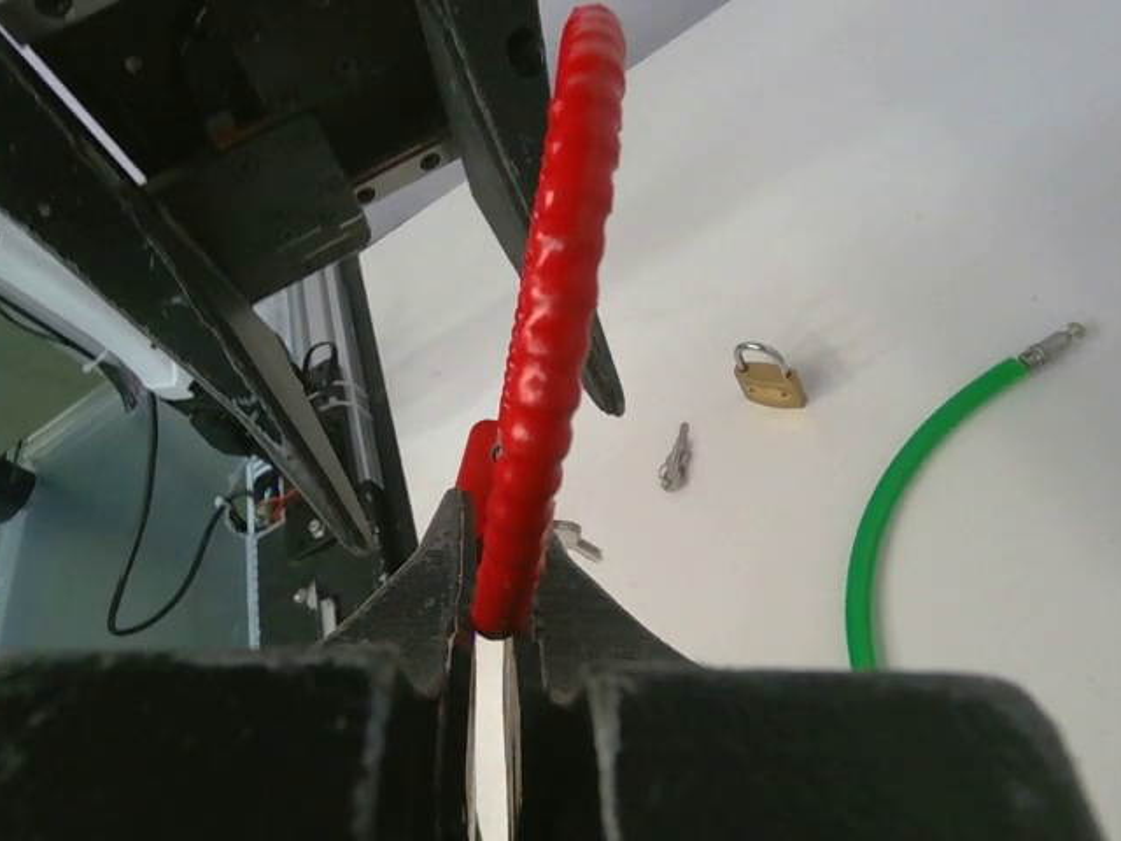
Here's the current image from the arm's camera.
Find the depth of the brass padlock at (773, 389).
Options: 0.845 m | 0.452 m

0.452 m

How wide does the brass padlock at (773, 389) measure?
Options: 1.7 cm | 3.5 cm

3.5 cm

